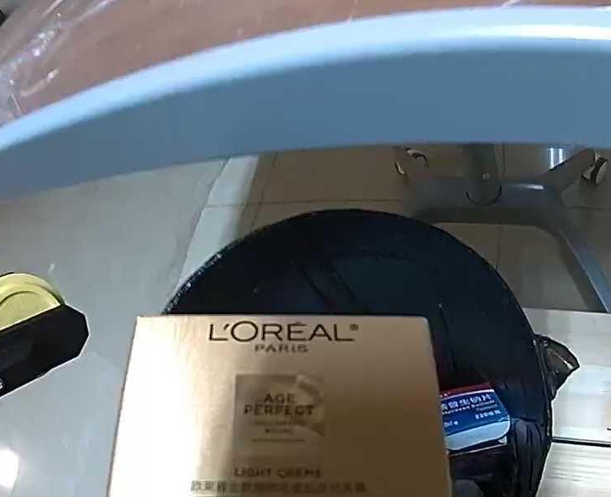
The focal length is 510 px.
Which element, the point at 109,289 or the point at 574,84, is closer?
the point at 574,84

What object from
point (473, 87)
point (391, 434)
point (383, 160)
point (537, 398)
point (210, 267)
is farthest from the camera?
point (383, 160)

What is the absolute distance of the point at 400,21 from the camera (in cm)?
11.1

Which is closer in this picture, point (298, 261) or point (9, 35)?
point (298, 261)

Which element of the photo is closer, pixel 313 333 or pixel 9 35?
pixel 313 333

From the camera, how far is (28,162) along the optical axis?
19.2 centimetres

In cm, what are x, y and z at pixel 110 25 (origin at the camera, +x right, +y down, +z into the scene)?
(-10.1, -12.5, 24.1)

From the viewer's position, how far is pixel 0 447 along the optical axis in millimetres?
1229

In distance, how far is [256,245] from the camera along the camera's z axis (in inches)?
11.86

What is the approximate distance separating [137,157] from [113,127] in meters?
0.017

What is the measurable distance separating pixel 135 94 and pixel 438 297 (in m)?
0.200

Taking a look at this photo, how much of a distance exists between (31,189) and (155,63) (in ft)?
0.280

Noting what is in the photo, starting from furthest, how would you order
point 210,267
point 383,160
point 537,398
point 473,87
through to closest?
point 383,160 → point 210,267 → point 537,398 → point 473,87

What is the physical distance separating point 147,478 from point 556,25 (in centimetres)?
12.2

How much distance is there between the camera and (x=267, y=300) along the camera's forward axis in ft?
1.067

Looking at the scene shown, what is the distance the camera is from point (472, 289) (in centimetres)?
24.6

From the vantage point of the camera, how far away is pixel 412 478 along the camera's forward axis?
77 millimetres

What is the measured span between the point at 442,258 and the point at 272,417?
18.8 cm

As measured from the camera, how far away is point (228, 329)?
0.097 m

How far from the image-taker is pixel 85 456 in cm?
109.4

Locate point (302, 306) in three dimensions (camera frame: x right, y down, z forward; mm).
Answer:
(-2, 38, 333)

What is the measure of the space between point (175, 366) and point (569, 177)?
100.5 cm

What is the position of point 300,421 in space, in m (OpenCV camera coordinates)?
(-0.001, 0.030, 0.084)
